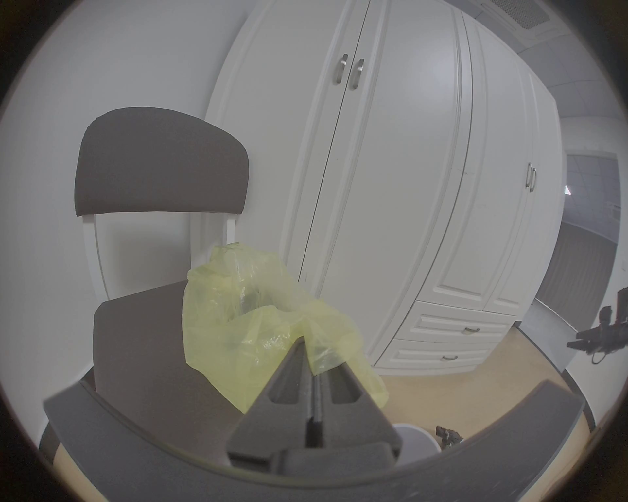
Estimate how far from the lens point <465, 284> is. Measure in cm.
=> 48.6 cm
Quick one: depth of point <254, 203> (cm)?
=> 45.1 cm
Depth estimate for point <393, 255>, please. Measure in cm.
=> 47.1 cm
